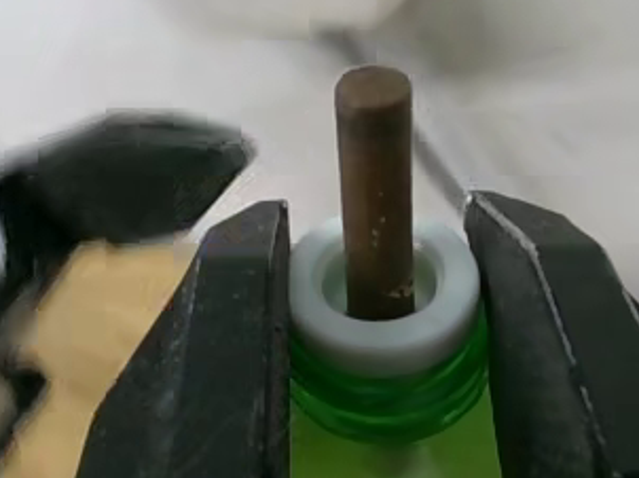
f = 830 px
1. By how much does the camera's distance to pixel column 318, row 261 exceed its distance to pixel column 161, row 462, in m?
0.029
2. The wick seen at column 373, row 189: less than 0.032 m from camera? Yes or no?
No.
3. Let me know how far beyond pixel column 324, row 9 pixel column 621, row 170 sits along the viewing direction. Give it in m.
0.045
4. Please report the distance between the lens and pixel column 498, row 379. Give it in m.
0.087
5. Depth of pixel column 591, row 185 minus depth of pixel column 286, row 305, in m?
0.184
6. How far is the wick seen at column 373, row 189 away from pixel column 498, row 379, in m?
0.024
